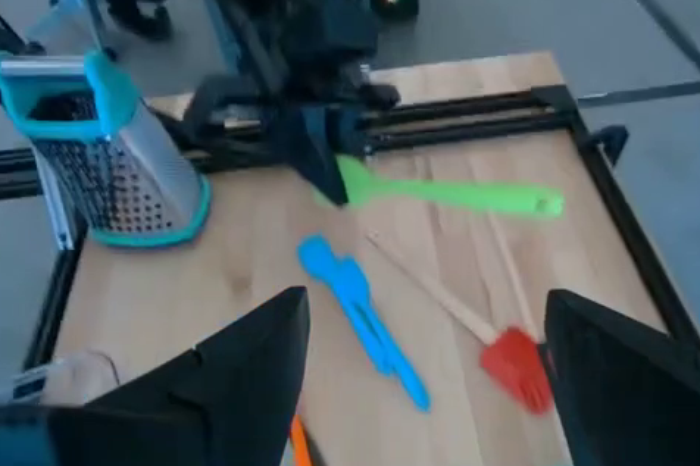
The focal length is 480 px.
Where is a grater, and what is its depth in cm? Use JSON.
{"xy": [136, 188], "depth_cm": 56.5}
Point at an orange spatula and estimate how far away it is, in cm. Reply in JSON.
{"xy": [512, 363], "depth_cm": 52.2}
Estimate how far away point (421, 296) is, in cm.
58.4
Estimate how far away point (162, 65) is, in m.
2.136
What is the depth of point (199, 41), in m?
2.222
